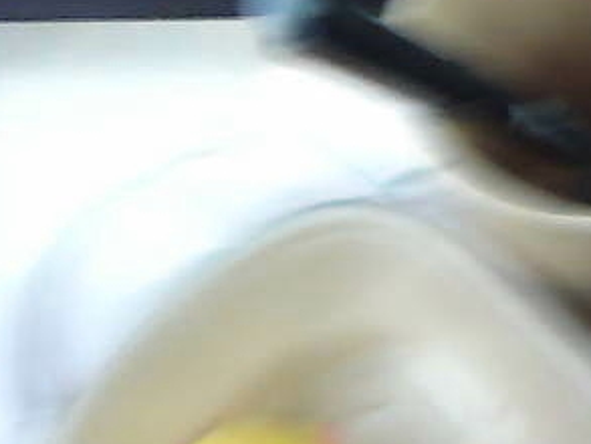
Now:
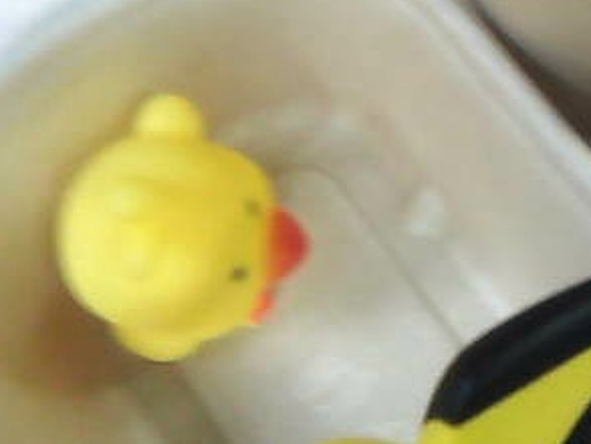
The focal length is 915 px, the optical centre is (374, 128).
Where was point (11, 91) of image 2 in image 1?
[114, 360]
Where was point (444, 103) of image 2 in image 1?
[465, 330]
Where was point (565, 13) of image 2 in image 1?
[534, 245]
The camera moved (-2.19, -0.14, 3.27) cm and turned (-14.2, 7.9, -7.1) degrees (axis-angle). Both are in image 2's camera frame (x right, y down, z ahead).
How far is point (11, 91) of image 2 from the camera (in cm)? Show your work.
Same point in image 1: (114, 360)
Lens distortion: small
Corrected for the turn = (114, 360) rotated by (14.2, -7.9, 7.1) degrees = (-33, 92)
Shift in x = -33 - 11 = -44 px
Pixels from centre = -33 - 374 = -407 px
Depth = (focal length * move right - pixels from centre * move ahead) / shift = (915 * (-2.19) - (-407) * 3.27) / (-44) = (-2003.85 - (-1330.89)) / (-44) = -672.96 / (-44) = 15.3 cm
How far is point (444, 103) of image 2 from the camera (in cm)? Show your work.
Same point in image 1: (465, 330)
Lens distortion: small
Corrected for the turn = (465, 330) rotated by (14.2, -7.9, 7.1) degrees = (326, 102)
Shift in x = 326 - 444 = -118 px
Pixels from centre = 326 - 374 = -48 px
Depth = (focal length * move right - pixels from centre * move ahead) / shift = (915 * (-2.19) - (-48) * 3.27) / (-118) = (-2003.85 - (-156.96)) / (-118) = -1846.89 / (-118) = 15.7 cm
